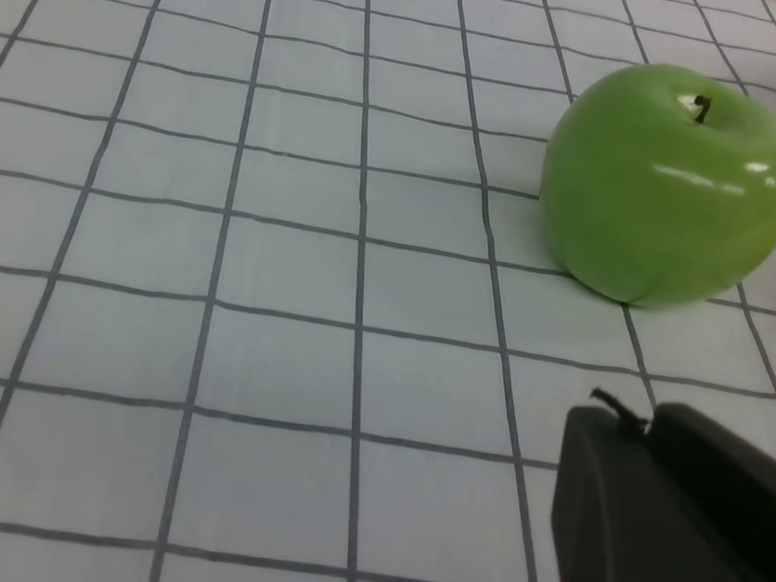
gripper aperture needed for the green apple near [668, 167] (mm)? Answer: Approximately 78 millimetres
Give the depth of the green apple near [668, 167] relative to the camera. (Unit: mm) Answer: Approximately 258 millimetres
